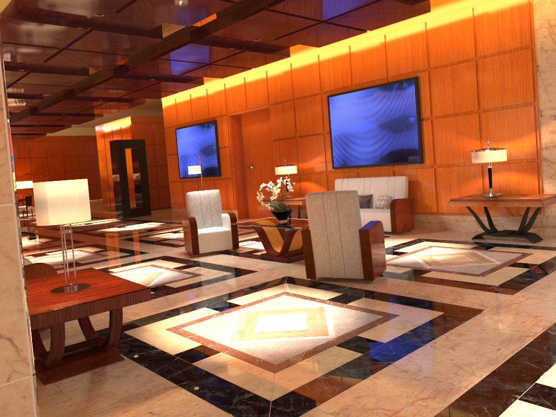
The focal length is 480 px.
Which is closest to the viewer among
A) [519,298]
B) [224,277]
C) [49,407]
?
[49,407]

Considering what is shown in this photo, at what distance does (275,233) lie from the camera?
6846mm

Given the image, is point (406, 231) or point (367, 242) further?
point (406, 231)

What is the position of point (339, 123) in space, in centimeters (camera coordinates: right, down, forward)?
(119, -128, 935)

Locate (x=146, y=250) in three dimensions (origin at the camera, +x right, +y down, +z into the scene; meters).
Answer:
(-2.26, 1.05, 8.24)

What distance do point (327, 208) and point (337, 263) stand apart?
1.93 ft

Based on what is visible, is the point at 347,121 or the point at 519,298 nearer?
the point at 519,298

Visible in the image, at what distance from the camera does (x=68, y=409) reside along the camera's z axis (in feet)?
8.74

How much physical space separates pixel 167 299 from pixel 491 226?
470 cm

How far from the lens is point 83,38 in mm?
6845

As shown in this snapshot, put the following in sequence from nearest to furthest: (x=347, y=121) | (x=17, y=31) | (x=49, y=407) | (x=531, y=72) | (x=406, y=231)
(x=49, y=407) → (x=17, y=31) → (x=531, y=72) → (x=406, y=231) → (x=347, y=121)

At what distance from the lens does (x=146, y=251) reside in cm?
818

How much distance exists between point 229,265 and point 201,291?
1297mm

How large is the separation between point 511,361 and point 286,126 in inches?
320

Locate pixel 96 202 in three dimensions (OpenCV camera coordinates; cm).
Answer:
(-993, 74, 2630)

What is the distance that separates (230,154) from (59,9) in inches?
258

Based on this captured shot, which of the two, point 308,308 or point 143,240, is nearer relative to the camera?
point 308,308

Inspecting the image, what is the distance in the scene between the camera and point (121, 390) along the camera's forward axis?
2853 mm

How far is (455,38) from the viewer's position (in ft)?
24.7

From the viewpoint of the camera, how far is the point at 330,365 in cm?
298

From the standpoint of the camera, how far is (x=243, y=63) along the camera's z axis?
364 inches

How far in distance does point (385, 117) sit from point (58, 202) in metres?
6.55

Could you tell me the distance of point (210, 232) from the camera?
23.9 ft
